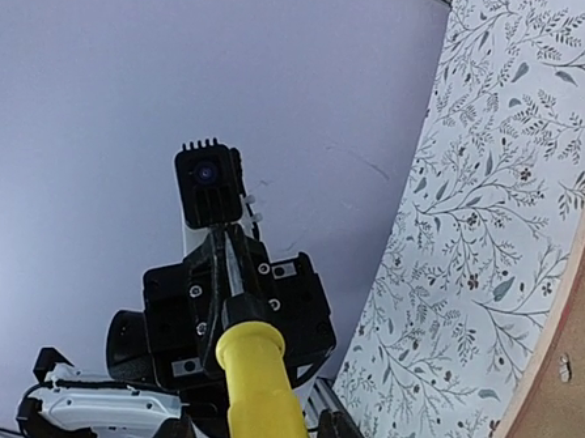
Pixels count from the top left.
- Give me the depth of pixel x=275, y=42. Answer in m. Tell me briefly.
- Pixel x=275, y=42 sits 0.676 meters from the camera.
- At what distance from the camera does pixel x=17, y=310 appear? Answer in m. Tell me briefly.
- Relative to the camera, pixel x=17, y=310 sits at a depth of 0.626 meters.
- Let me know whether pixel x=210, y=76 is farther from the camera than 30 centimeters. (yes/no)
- Yes
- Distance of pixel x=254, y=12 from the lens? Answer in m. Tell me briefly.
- The depth of pixel x=254, y=12 is 0.662 meters.
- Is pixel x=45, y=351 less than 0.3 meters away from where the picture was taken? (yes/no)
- No
